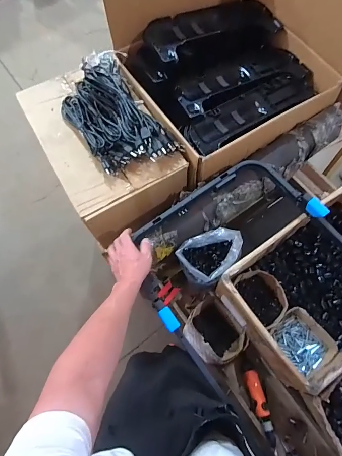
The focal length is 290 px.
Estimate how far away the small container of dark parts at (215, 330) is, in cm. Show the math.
Edges: (193, 308), (234, 358)
True size ≈ 18.8 cm
Size in pixels = √((234 − 193)² + (358 − 308)²) = 65 px
Depth = focal length × true size / size in pixels = 290 × 18.8 / 65 = 83.9 cm
